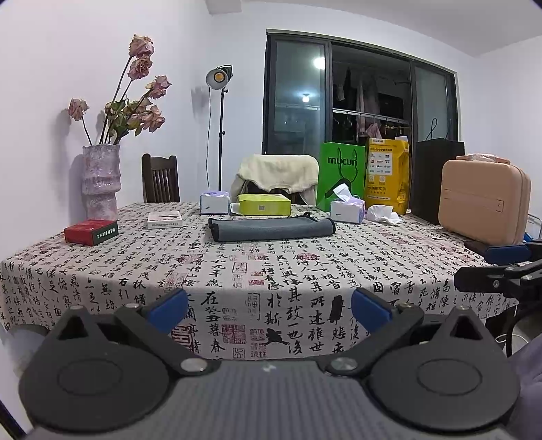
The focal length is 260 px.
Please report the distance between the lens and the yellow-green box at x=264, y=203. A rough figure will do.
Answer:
85 centimetres.
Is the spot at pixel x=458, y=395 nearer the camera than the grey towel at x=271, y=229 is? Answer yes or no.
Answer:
yes
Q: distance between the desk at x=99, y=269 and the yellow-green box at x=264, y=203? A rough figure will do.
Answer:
Looks like 57 centimetres.
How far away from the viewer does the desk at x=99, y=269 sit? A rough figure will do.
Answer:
Somewhere near 36 centimetres.
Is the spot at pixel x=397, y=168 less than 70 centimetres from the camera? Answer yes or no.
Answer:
no
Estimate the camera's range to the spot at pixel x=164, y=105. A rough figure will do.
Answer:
I'd say 134 centimetres.
